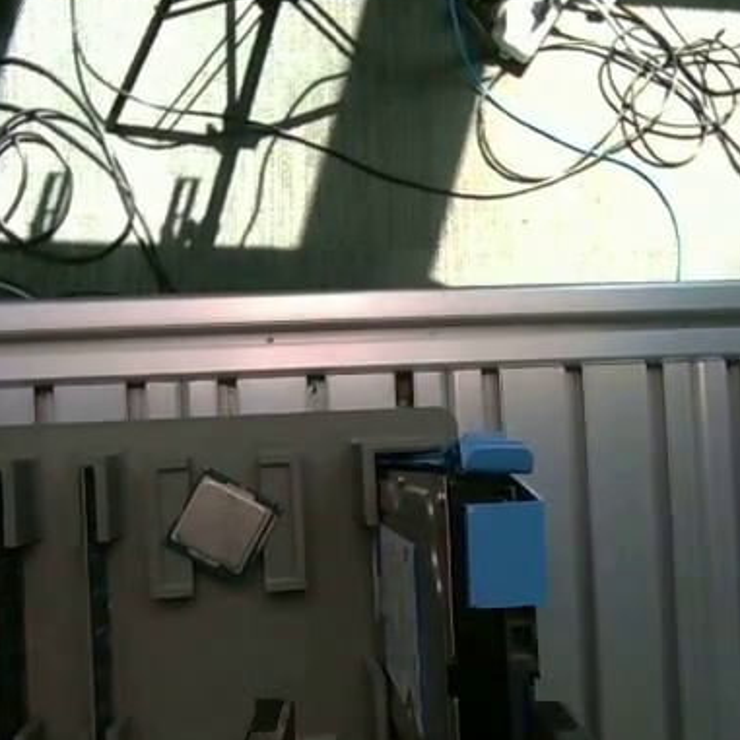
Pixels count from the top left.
Prompt: Looking at the square processor chip, how wide is it?
Response: 36 millimetres

Prompt: Camera-to-bright blue rail range?
Response: 190 millimetres

Prompt: How much is the distance from the grey fixture tray @ (329, 478) to the square processor chip @ (224, 523)?
Response: 49 millimetres

Prompt: closer one? the disk / the square processor chip
Response: the disk

